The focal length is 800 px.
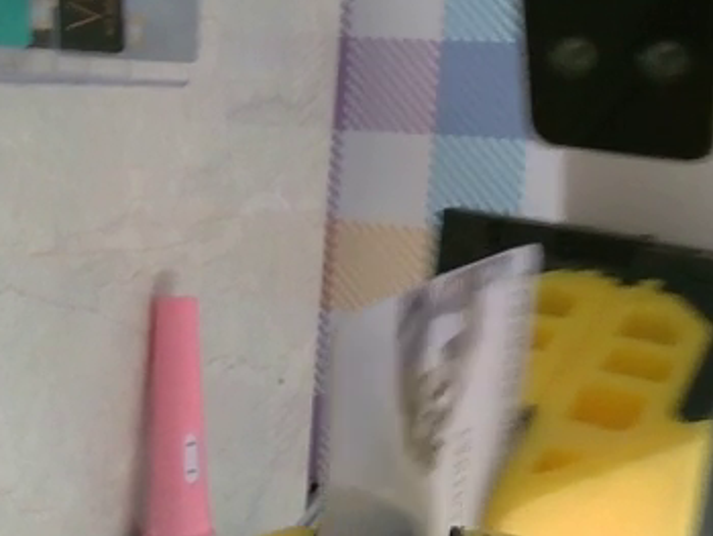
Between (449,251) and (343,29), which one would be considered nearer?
(449,251)

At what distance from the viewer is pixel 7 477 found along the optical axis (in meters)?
0.34

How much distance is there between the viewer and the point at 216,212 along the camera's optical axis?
1.641 ft

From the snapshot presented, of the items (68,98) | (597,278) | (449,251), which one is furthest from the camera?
(68,98)

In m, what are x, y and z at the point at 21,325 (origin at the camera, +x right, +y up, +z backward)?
(-0.139, -0.024, -0.335)

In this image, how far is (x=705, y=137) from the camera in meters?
0.16

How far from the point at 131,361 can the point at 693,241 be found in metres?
0.32

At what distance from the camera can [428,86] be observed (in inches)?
29.59

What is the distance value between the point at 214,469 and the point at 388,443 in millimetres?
477

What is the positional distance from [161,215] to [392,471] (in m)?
0.37

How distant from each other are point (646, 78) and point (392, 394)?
104 millimetres

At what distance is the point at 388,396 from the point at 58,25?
0.744 ft

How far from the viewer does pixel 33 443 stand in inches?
13.80

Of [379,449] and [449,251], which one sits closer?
[379,449]

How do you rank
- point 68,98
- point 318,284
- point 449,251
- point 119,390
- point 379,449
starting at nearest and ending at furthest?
1. point 379,449
2. point 449,251
3. point 68,98
4. point 119,390
5. point 318,284

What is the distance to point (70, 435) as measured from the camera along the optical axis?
1.230 ft

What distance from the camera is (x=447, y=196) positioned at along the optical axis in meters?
0.75

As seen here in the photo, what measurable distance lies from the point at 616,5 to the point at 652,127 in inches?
1.03

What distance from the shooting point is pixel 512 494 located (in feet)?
0.35

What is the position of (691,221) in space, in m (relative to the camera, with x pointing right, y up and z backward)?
(0.073, 0.010, -0.170)

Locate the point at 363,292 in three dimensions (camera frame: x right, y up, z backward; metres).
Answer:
(0.008, -0.024, -0.782)

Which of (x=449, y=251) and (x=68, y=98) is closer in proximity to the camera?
(x=449, y=251)

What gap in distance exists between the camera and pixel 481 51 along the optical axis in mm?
736
